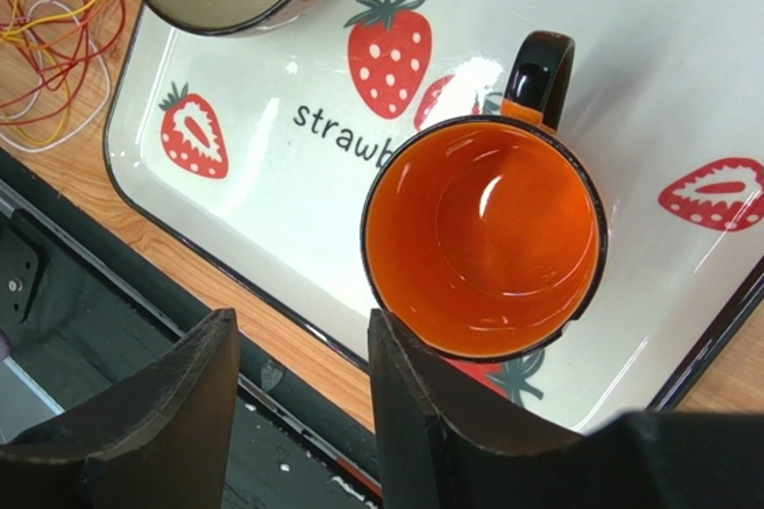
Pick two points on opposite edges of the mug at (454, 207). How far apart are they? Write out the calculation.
Physical size ~ 8.3 cm
Edges: (361, 224), (593, 183)
Size in the image = sqrt((593 - 361)**2 + (224 - 183)**2) = 236 px
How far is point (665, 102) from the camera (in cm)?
24.8
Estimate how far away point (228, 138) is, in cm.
35.9
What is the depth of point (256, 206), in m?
0.356
